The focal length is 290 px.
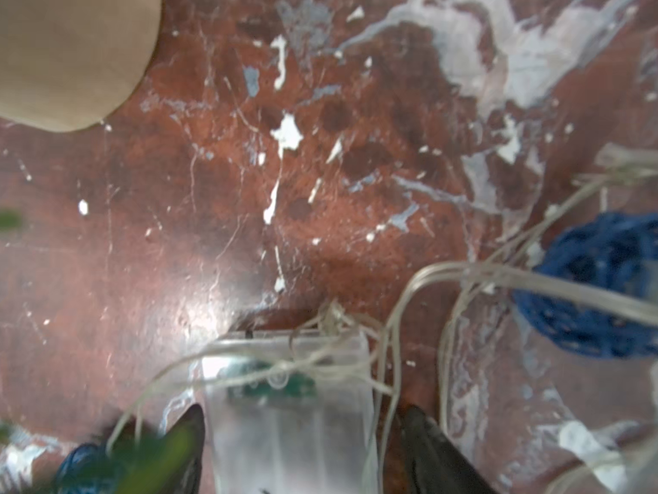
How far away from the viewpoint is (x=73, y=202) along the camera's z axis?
10.3 cm

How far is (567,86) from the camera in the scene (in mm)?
88

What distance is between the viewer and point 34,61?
6.9 cm

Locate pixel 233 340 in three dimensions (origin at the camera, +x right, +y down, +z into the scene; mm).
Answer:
(-33, 30, 97)

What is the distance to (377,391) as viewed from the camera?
0.325 feet

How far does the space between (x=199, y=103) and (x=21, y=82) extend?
46mm

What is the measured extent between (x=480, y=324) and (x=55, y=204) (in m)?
0.16

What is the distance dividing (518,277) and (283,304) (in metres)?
0.07

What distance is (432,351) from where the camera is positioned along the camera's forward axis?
9.7 centimetres

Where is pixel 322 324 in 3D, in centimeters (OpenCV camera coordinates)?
(-0.3, 2.5, 9.8)

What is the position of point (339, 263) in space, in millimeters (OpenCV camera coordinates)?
(3, 5, 97)

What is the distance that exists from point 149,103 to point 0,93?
0.124ft

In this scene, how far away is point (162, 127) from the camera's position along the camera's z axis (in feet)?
0.32

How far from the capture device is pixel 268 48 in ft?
0.30

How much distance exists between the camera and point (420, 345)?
97 mm

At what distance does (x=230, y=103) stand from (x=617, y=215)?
0.12 metres

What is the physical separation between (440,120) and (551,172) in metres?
0.03

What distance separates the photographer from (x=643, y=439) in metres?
0.09
